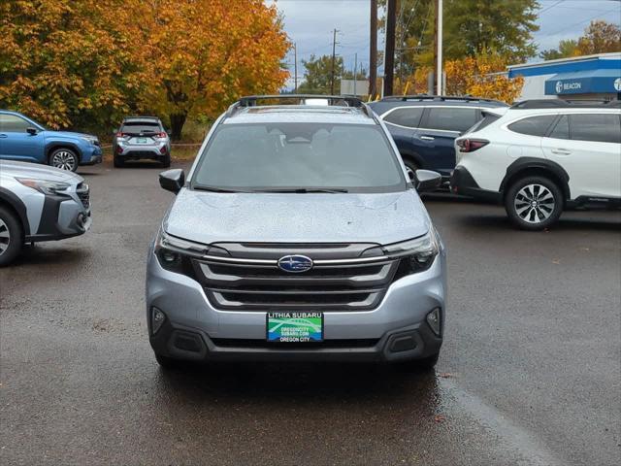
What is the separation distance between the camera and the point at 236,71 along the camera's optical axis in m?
34.3

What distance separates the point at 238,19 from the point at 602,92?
16.1m

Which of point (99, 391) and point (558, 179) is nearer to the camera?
point (99, 391)

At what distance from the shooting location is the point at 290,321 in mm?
4652

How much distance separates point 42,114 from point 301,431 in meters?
27.3

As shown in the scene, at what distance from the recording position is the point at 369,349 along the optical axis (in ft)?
15.5

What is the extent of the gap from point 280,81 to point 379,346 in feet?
112

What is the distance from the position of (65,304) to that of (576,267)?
593 cm

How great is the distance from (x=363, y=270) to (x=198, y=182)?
5.68 feet

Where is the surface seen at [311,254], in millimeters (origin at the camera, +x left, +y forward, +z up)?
(-8, 4672, -125)

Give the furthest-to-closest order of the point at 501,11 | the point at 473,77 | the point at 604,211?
the point at 501,11 → the point at 473,77 → the point at 604,211

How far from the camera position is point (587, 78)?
35.5 meters

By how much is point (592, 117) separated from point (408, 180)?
7436 millimetres

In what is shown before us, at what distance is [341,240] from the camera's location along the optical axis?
15.5ft

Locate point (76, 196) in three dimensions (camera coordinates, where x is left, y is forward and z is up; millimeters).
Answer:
(2792, 9750, 434)

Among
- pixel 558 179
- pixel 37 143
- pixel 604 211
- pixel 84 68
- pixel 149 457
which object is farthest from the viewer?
pixel 84 68

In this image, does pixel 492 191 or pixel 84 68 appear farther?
pixel 84 68

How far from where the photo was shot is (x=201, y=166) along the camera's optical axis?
6.11m

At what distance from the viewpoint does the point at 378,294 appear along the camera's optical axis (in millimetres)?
4715

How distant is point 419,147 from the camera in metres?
15.6

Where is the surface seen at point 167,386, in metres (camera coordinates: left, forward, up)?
(0.94, 5.35, -1.01)

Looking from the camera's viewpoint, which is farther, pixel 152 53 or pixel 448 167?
pixel 152 53

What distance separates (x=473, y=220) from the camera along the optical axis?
13.7 m
